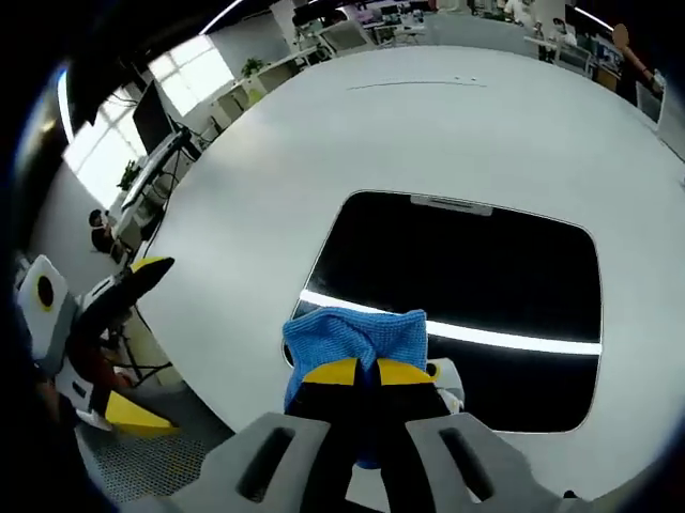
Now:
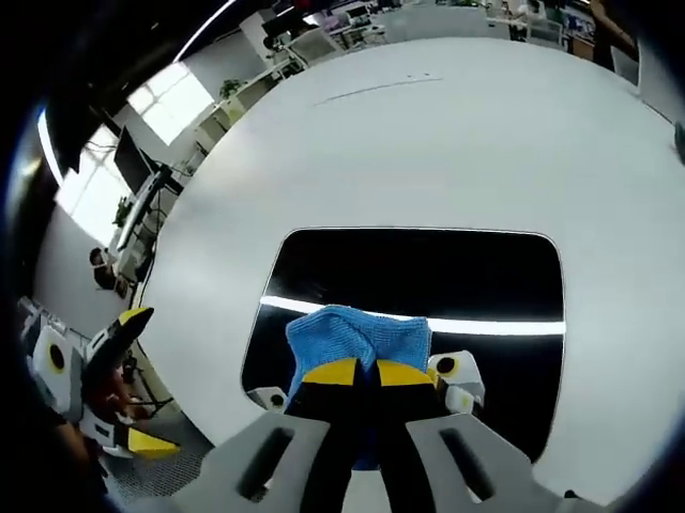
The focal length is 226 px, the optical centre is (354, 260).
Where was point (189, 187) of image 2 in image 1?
[207, 153]
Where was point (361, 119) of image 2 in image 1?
[404, 107]
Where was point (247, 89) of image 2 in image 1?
[270, 70]
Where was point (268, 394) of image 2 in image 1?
hidden
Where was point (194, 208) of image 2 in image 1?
[209, 175]
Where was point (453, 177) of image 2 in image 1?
[496, 171]
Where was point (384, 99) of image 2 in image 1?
[426, 94]
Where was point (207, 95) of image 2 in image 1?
[228, 72]
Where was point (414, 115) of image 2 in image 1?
[457, 113]
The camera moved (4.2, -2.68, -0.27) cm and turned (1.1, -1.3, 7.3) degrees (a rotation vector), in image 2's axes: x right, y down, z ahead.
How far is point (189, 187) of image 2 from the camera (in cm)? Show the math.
Match in image 1: (207, 153)
Lens distortion: too large to triangulate
Estimated depth ≈ 52.0 cm
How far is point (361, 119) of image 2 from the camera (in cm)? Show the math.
Match in image 1: (404, 107)
Lens distortion: too large to triangulate
Estimated depth ≈ 28.1 cm
